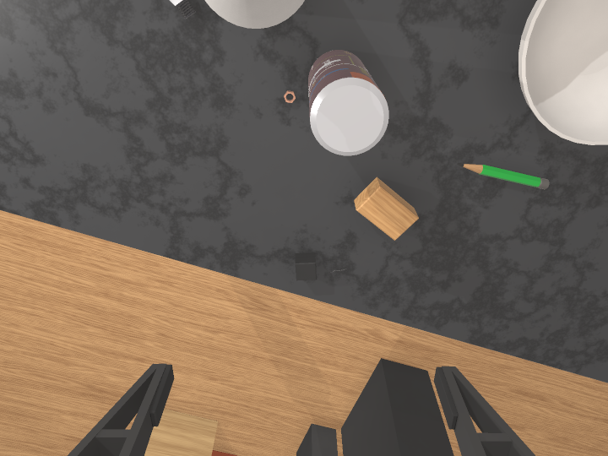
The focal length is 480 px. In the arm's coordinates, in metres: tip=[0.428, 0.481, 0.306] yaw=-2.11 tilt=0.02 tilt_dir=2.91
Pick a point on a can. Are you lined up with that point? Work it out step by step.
Can: pixel (345, 104)
Where the gripper would land: (303, 81)
Offset right in the picture: about 0.028 m
Offset up in the picture: about 0.012 m (as if seen from straight overhead; perspective puts the point's pixel below the landing spot)
Picture right, in the arm's axes = (cos(yaw), sin(yaw)) = (cos(-2.11), sin(-2.11)) = (-0.513, -0.858)
Picture up, in the arm's axes = (-sin(yaw), cos(yaw)) = (0.858, -0.513)
Move = offset right * picture right + offset up * picture up = 0.028 * (-0.513, -0.858) + 0.012 * (0.858, -0.513) = (-0.004, -0.030) m
Target = tip + move = (0.428, 0.481) + (-0.004, -0.030) = (0.424, 0.451) m
Distance to move = sqrt((-0.004)^2 + (-0.030)^2) = 0.030 m
Lined up (within 0.02 m)? 0.030 >= 0.02, so no
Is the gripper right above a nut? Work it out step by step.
Nut: pixel (286, 99)
Where the gripper would land: (303, 81)
Offset right in the picture: about -0.015 m
Offset up in the picture: about -0.015 m
Picture right, in the arm's axes = (cos(yaw), sin(yaw)) = (cos(-2.11), sin(-2.11)) = (-0.513, -0.858)
Picture up, in the arm's axes = (-sin(yaw), cos(yaw)) = (0.858, -0.513)
Move = offset right * picture right + offset up * picture up = -0.015 * (-0.513, -0.858) + (-0.015) * (0.858, -0.513) = (-0.005, 0.021) m
Target = tip + move = (0.428, 0.481) + (-0.005, 0.021) = (0.423, 0.502) m
Distance to move = sqrt((-0.005)^2 + 0.021^2) = 0.022 m
Lined up (within 0.02 m)? 0.022 >= 0.02, so no
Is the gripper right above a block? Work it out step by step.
Block: pixel (385, 209)
Where the gripper would land: (303, 81)
Offset right in the picture: about 0.081 m
Offset up in the picture: about -0.116 m
Picture right, in the arm's axes = (cos(yaw), sin(yaw)) = (cos(-2.11), sin(-2.11)) = (-0.513, -0.858)
Picture up, in the arm's axes = (-sin(yaw), cos(yaw)) = (0.858, -0.513)
Move = offset right * picture right + offset up * picture up = 0.081 * (-0.513, -0.858) + (-0.116) * (0.858, -0.513) = (-0.141, -0.010) m
Target = tip + move = (0.428, 0.481) + (-0.141, -0.010) = (0.287, 0.471) m
Distance to move = sqrt((-0.141)^2 + (-0.010)^2) = 0.141 m
Lined up (within 0.02 m)? 0.141 >= 0.02, so no
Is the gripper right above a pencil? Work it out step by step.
Pencil: pixel (507, 176)
Where the gripper would land: (303, 81)
Offset right in the picture: about 0.202 m
Offset up in the picture: about -0.087 m
Picture right, in the arm's axes = (cos(yaw), sin(yaw)) = (cos(-2.11), sin(-2.11)) = (-0.513, -0.858)
Picture up, in the arm's axes = (-sin(yaw), cos(yaw)) = (0.858, -0.513)
Move = offset right * picture right + offset up * picture up = 0.202 * (-0.513, -0.858) + (-0.087) * (0.858, -0.513) = (-0.178, -0.129) m
Target = tip + move = (0.428, 0.481) + (-0.178, -0.129) = (0.250, 0.352) m
Distance to move = sqrt((-0.178)^2 + (-0.129)^2) = 0.220 m
Lined up (within 0.02 m)? 0.220 >= 0.02, so no
